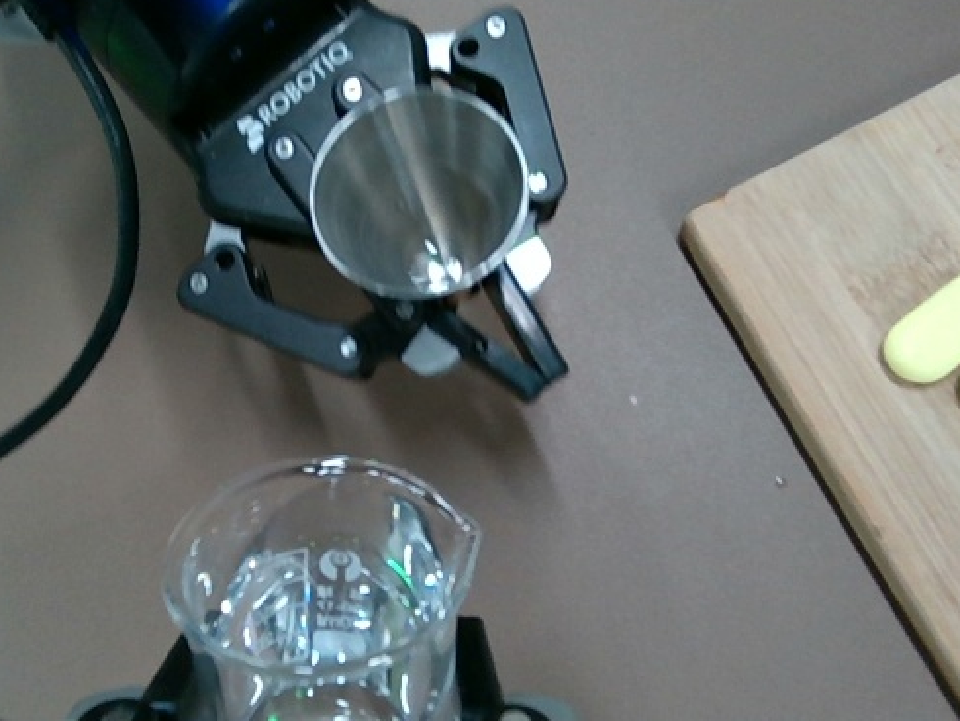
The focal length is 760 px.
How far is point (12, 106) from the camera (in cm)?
37.9
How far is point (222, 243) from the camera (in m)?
0.203
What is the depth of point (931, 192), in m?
0.259
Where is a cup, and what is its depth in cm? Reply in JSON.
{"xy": [318, 578], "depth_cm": 13.2}
